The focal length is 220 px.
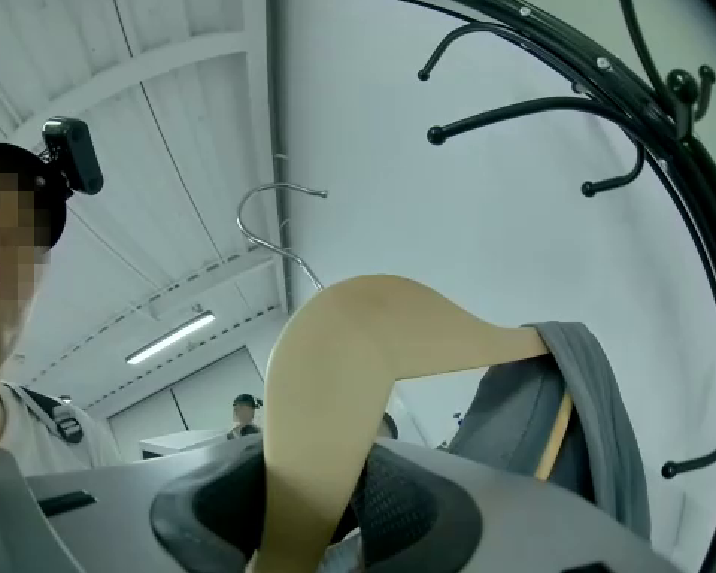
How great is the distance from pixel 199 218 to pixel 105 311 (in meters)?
1.40

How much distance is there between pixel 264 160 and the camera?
4.363 feet

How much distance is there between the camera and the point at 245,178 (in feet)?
5.05

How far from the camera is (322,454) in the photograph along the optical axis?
71 millimetres

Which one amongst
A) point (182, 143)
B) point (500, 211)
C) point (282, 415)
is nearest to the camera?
point (282, 415)

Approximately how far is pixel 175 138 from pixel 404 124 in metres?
1.27

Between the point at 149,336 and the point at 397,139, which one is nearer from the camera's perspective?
the point at 397,139

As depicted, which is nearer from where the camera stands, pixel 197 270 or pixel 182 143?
pixel 182 143

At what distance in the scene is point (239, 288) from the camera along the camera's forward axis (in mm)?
2705

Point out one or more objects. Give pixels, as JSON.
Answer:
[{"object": "hanger", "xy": [357, 375]}, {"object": "garment", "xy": [598, 405]}]

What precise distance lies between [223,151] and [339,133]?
902mm

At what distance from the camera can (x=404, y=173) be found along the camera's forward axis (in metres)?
0.75

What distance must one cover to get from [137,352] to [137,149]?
6.619 ft

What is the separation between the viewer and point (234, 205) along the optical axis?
65.91 inches

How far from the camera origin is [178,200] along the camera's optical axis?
1.27 metres

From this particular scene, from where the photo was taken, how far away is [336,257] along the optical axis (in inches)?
59.18

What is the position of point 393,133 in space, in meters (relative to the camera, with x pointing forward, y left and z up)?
(0.704, -0.130, 0.507)

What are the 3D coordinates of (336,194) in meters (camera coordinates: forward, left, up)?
(1.167, 0.103, 0.485)
